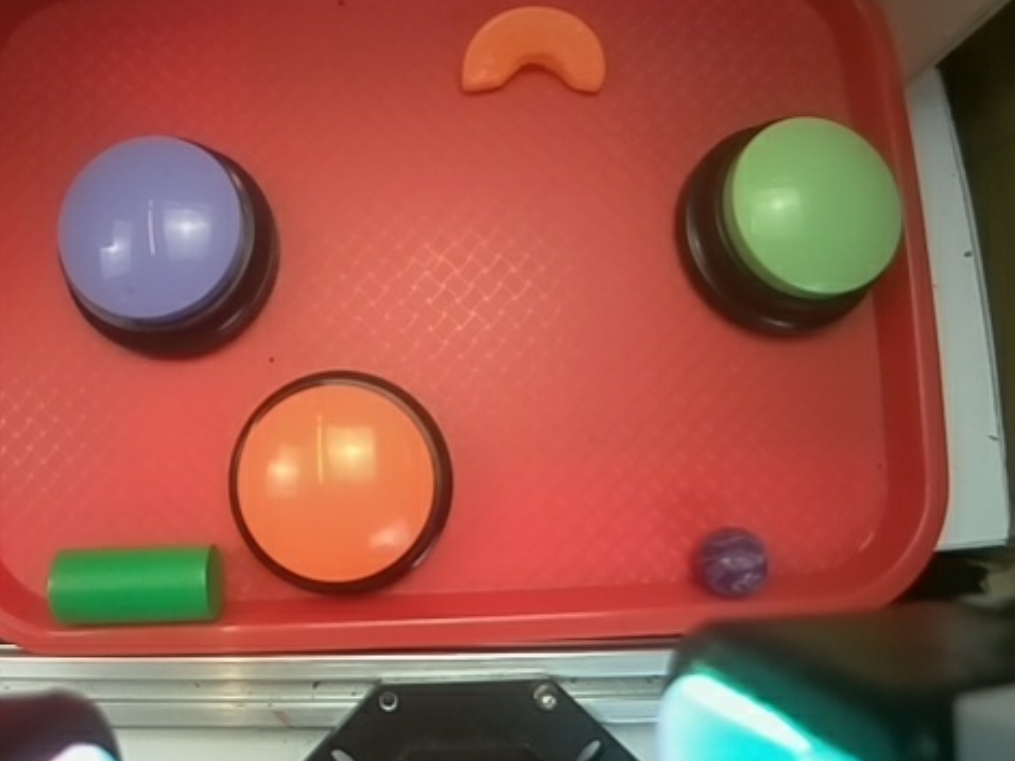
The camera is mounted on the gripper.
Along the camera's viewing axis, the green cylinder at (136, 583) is 26.7cm out.
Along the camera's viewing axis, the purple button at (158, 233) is 25.5cm out.
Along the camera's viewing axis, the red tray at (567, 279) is 29.3cm out.
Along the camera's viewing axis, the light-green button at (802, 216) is 26.1cm out.
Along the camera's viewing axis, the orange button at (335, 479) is 25.6cm out.
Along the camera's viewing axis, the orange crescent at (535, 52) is 28.9cm out.
